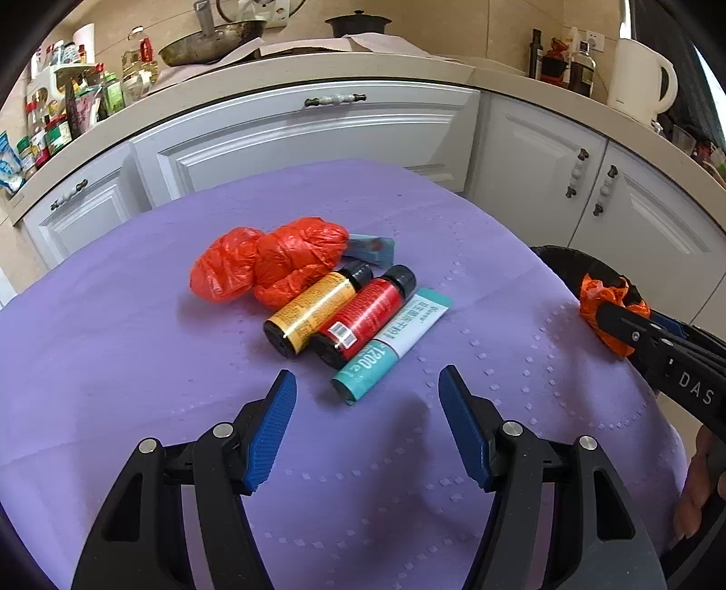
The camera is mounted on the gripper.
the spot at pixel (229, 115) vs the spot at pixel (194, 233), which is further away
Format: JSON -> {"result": "spot at pixel (229, 115)"}
